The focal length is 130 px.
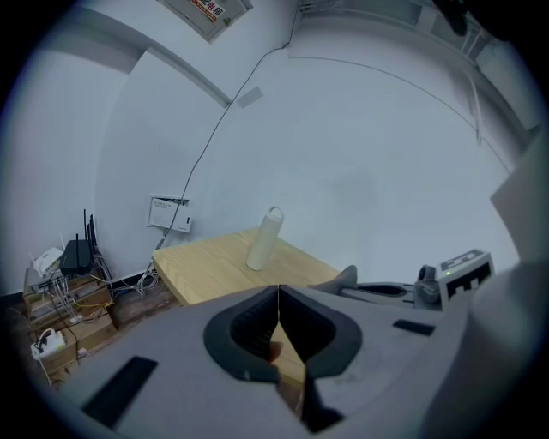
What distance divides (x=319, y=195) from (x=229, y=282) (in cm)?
58.9

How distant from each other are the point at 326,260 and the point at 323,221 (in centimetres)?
21.8

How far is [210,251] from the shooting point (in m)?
0.376

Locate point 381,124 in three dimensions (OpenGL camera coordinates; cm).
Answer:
(58.8, 52.7, -50.2)

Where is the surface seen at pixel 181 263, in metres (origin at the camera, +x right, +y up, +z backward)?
(-0.237, -0.112, -0.275)

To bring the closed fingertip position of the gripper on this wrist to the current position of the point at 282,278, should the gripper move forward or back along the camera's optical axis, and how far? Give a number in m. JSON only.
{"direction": "forward", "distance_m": 0.295}

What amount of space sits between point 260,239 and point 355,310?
1.094ft

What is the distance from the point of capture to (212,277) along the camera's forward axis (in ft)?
0.939

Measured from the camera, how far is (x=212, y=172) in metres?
0.935

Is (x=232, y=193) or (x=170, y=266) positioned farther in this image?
(x=232, y=193)

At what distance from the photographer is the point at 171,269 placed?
0.241 meters

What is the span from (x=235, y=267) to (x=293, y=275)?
0.695 ft

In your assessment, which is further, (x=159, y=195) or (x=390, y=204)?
(x=159, y=195)

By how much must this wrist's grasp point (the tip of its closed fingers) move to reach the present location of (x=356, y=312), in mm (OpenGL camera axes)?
(35, 3, 56)

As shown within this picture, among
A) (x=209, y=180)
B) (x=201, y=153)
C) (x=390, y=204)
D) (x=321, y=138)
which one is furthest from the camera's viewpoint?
(x=209, y=180)

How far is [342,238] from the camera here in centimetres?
63.9

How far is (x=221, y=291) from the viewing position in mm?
259

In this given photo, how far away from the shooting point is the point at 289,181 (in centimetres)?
72.3

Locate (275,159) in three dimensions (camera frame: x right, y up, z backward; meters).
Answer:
(0.001, 0.360, -0.742)

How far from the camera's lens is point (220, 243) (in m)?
0.445

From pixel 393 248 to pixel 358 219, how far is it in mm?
257

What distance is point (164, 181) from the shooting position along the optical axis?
2.141 feet

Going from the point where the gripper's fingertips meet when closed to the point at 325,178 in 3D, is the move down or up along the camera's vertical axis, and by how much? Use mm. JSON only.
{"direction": "up", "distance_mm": 270}

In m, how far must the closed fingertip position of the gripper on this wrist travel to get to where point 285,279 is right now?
0.326

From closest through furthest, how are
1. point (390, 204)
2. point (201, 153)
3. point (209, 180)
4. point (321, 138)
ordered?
point (390, 204) < point (321, 138) < point (201, 153) < point (209, 180)

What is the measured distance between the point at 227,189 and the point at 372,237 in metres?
0.957

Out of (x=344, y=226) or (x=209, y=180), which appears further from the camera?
(x=209, y=180)
